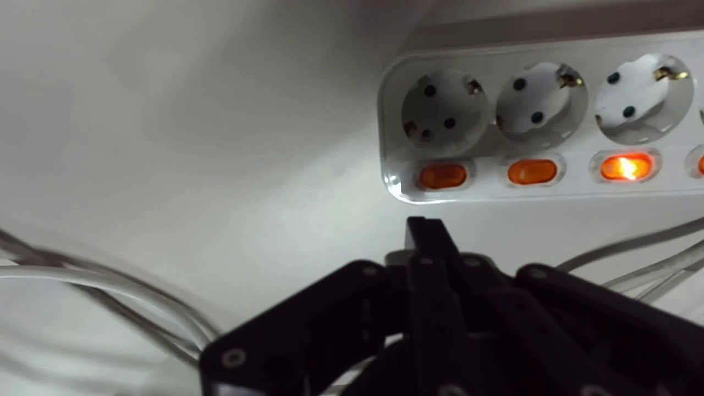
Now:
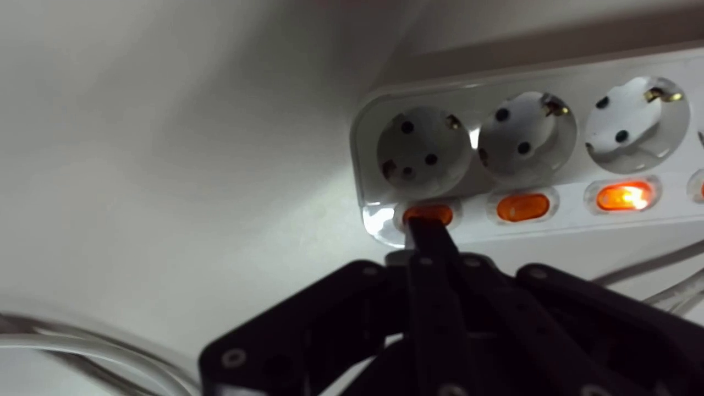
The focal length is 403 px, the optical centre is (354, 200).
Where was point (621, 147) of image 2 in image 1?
[628, 122]
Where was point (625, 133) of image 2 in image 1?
[632, 109]
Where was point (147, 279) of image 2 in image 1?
[172, 224]
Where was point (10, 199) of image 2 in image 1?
[48, 138]
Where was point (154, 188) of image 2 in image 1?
[185, 137]
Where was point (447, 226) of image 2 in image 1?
[460, 186]
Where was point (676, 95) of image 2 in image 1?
[683, 74]
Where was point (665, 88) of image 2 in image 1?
[674, 67]
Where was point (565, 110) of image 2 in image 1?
[579, 81]
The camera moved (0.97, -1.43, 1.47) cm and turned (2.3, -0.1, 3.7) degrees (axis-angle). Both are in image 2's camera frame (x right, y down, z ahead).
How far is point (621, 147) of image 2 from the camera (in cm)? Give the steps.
In image 1: (628, 122)
Lens distortion: small
With the camera's turn undone = (628, 122) rotated by (-2.3, 0.1, -3.7) degrees = (622, 121)
Shift in y = 121 - 147 = -26 px
Pixels from centre = 121 - 200 = -79 px
Depth = (focal length · move down - pixels from centre · move ahead) / shift = (403 · (-1.43) - (-79) · 1.47) / (-26) = (-576.29 - (-116.13)) / (-26) = -460.16 / (-26) = 17.7 cm
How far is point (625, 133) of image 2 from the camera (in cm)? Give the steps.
In image 1: (632, 109)
Lens distortion: small
With the camera's turn undone = (632, 109) rotated by (-2.3, 0.1, -3.7) degrees = (625, 108)
Shift in y = 108 - 133 = -25 px
Pixels from centre = 108 - 200 = -92 px
Depth = (focal length · move down - pixels from centre · move ahead) / shift = (403 · (-1.43) - (-92) · 1.47) / (-25) = (-576.29 - (-135.24)) / (-25) = -441.05 / (-25) = 17.6 cm
